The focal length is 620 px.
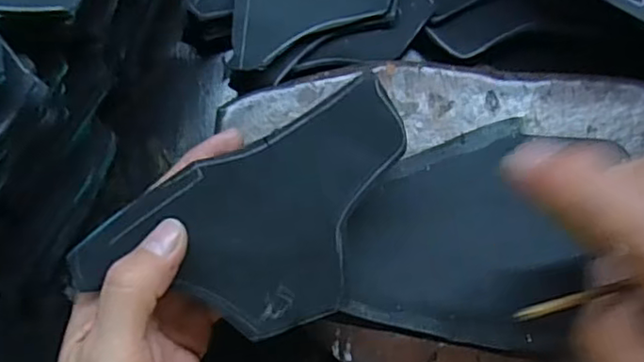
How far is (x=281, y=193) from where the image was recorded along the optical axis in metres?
0.266

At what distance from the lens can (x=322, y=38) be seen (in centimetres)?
33.5

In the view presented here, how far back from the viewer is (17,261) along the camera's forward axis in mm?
297

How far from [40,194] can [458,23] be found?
240mm

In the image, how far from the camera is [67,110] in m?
0.281

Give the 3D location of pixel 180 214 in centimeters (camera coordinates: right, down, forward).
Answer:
(-5.7, 1.4, 25.2)

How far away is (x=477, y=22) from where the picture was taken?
358 mm

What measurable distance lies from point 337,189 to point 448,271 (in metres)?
0.081

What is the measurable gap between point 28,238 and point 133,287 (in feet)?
0.347

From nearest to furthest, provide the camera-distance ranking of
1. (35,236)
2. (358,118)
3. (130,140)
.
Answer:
(358,118)
(35,236)
(130,140)

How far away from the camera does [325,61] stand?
340 mm

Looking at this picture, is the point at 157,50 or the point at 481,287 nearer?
the point at 481,287

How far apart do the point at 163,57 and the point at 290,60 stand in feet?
0.230

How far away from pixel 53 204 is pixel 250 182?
0.107m

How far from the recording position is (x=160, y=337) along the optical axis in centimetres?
27.5

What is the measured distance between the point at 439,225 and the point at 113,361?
17.0 cm

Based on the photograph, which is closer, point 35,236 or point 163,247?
point 163,247

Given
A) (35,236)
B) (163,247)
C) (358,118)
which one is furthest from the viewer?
(35,236)

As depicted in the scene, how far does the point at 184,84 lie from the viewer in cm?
34.2

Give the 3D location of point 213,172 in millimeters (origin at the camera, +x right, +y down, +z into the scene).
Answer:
(-45, -3, 257)

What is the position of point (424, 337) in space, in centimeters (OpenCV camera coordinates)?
(4.9, 7.6, 30.1)

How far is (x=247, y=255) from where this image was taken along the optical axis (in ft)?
0.865
